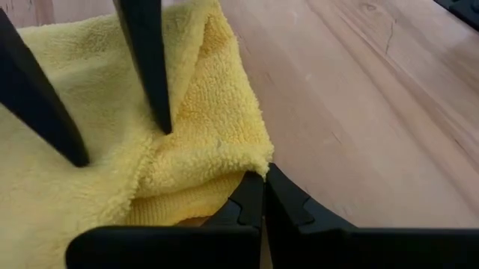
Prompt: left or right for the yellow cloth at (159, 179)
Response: Left

